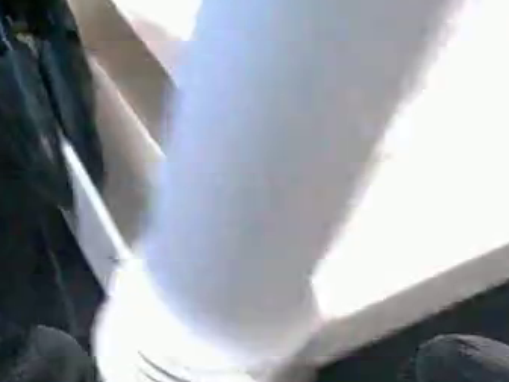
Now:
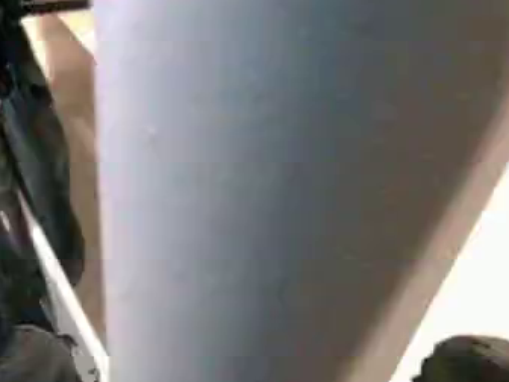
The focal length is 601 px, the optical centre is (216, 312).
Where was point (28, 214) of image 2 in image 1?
[61, 135]
